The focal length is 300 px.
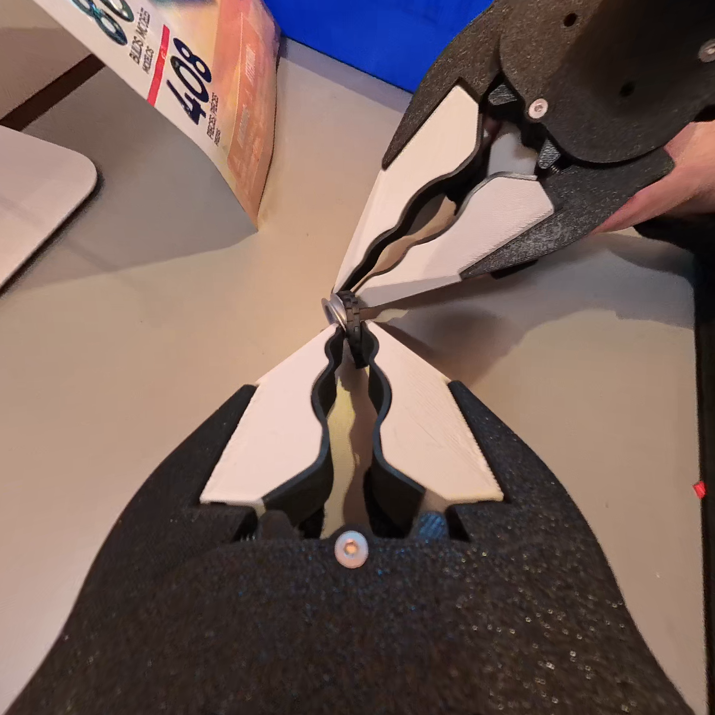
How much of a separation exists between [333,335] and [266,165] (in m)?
0.174

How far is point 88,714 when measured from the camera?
1.42 inches

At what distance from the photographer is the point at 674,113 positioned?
9.4 centimetres

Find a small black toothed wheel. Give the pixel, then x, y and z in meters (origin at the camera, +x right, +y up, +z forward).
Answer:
(354,313), at (-0.002, 0.021, 0.143)

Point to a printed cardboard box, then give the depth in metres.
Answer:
[216, 97], 0.167 metres

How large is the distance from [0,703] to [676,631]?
11.61 inches

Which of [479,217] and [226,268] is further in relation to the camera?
[226,268]

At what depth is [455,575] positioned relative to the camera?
0.048 m

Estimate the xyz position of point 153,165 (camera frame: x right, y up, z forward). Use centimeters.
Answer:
(-14.9, 14.0, 21.9)

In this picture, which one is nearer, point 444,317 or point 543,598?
point 543,598

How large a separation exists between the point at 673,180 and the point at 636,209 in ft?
0.066

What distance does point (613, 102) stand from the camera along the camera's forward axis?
0.323ft

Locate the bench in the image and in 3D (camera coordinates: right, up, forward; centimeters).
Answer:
(154, 348), at (-11.6, 0.5, 17.2)

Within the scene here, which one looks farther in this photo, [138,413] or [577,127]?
[138,413]

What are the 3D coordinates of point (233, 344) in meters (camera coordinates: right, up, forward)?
(-0.073, 0.008, 0.177)

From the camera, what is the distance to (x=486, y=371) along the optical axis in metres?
0.186

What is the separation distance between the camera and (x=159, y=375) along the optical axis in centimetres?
16.7

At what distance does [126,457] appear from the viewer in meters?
0.151

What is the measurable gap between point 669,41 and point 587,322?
0.148 m

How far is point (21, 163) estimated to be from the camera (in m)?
0.203
